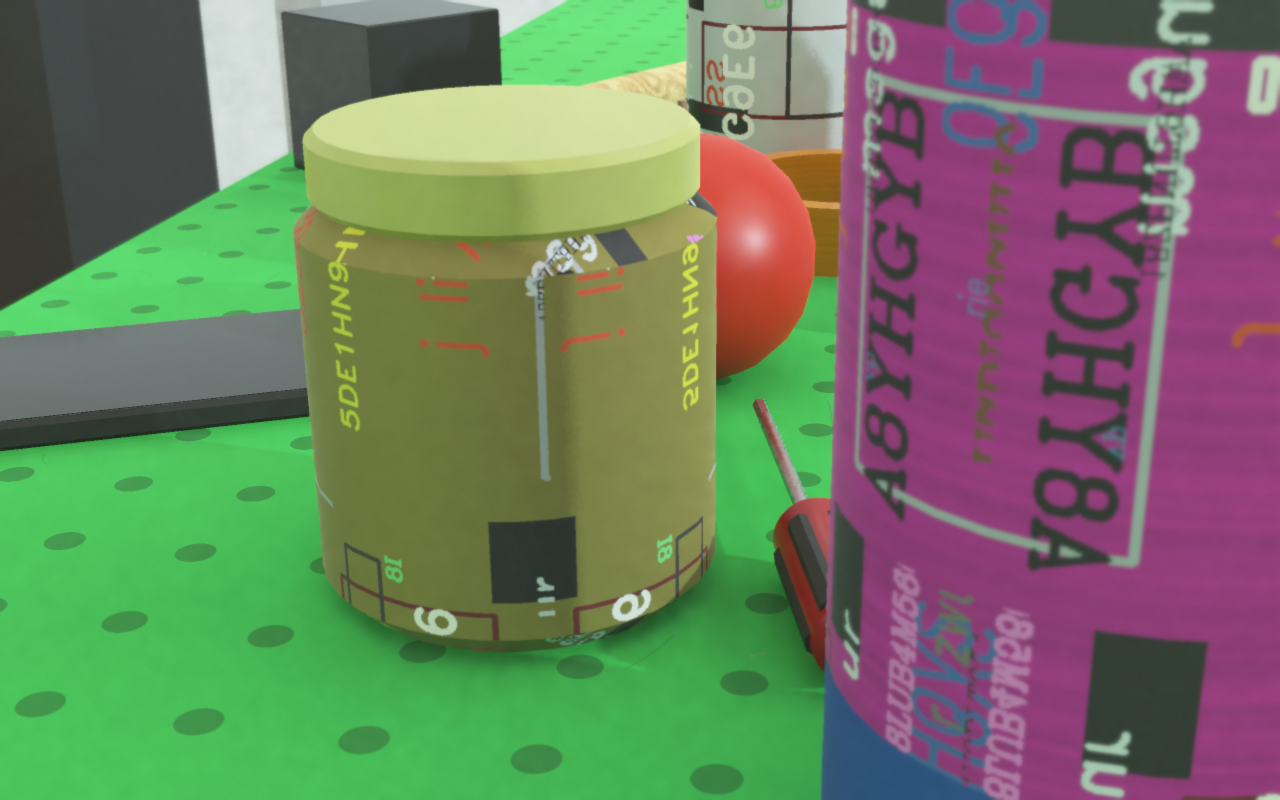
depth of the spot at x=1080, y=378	18.7 centimetres
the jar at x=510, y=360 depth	29.8 centimetres
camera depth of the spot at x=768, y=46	62.5 centimetres
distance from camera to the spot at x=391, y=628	33.5 centimetres
